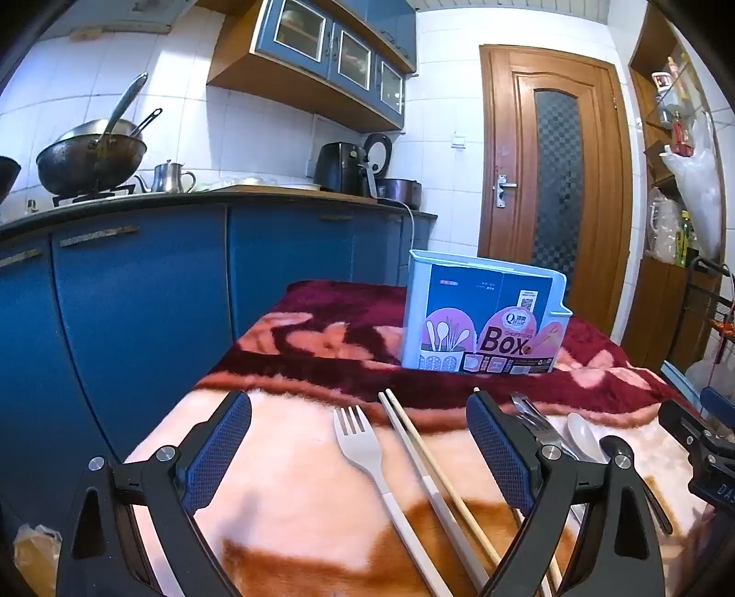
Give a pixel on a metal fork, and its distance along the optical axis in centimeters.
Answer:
(534,419), 18.7 centimeters

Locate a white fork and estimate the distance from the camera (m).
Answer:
(363,453), 0.167 m

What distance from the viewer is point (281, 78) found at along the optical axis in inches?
31.10

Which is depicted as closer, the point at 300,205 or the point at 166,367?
the point at 166,367

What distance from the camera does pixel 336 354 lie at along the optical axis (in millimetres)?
328

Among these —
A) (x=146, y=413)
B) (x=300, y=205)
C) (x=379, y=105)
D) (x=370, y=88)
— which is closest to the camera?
(x=146, y=413)

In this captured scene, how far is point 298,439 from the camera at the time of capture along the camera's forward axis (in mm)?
176

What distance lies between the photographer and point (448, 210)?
146.9 cm

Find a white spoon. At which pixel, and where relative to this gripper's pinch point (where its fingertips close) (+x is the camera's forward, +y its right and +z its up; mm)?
[582,433], offset (35, 183, -64)

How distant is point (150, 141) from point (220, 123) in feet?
1.019

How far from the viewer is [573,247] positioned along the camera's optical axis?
1132mm

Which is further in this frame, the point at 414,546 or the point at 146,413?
the point at 146,413

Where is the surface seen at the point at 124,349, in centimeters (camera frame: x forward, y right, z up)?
(39.2, -44.4, -6.6)

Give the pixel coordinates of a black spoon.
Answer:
(617, 448)

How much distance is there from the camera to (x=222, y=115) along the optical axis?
0.833m

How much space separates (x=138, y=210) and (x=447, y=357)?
0.536 metres

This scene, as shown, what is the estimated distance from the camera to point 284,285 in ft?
2.395

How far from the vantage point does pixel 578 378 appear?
25.0cm

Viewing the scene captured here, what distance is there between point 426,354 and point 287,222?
0.550m

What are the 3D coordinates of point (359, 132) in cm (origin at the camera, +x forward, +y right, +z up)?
(152.6, -1.5, 115.0)

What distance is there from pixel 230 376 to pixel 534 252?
149.5 centimetres
